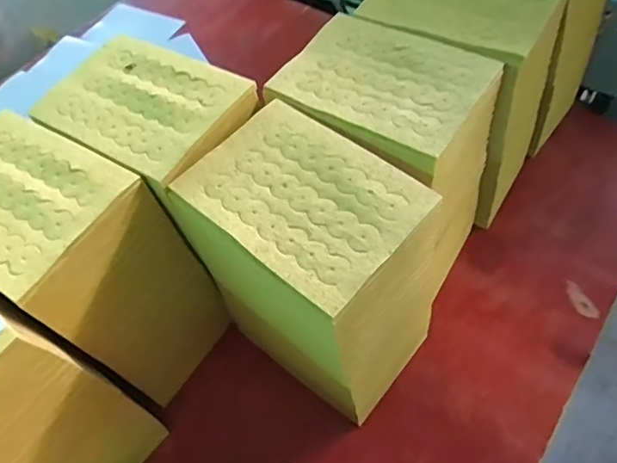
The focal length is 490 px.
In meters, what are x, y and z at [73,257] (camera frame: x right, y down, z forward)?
(-0.159, 0.018, 0.331)

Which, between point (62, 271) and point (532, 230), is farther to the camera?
point (532, 230)

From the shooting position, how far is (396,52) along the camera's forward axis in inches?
16.53

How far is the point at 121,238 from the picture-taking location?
0.362 meters

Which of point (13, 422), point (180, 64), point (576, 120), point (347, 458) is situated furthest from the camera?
point (576, 120)

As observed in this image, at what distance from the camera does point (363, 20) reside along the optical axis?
449 millimetres

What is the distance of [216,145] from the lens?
379 millimetres

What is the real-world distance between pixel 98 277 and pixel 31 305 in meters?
0.050

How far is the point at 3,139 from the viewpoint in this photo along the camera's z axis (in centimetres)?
39.3

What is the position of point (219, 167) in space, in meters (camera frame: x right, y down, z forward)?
(-0.066, -0.048, 0.369)

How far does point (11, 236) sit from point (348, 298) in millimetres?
236

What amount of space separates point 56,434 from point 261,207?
0.224 metres

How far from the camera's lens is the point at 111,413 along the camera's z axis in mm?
397

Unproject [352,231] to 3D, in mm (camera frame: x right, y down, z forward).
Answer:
(29, 0, 329)

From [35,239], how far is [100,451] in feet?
0.637

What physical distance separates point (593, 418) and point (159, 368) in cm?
131.9

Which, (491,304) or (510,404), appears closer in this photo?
(510,404)

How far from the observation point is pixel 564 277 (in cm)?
55.8

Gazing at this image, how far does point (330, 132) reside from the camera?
1.228ft

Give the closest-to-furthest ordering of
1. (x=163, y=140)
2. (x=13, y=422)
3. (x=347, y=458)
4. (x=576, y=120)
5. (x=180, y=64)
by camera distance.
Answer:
(x=13, y=422), (x=163, y=140), (x=180, y=64), (x=347, y=458), (x=576, y=120)

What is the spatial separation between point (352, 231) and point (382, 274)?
0.114ft

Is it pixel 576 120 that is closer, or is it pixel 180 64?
pixel 180 64

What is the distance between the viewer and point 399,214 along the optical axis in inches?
13.09
